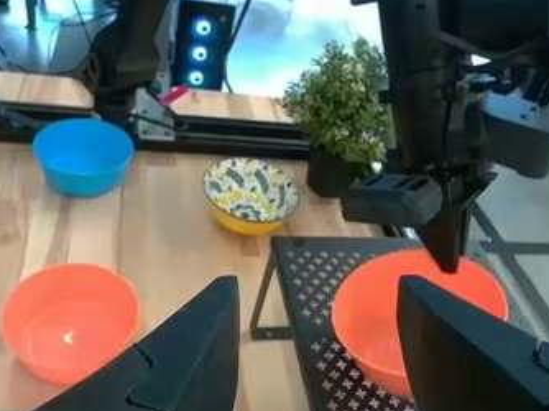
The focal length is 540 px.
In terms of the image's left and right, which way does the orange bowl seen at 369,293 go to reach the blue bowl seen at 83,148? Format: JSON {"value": "left"}
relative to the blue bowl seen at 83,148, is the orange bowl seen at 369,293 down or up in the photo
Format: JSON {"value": "down"}
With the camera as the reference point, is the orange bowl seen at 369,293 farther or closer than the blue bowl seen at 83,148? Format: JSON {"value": "closer"}
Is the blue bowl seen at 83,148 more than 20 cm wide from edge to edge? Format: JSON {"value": false}
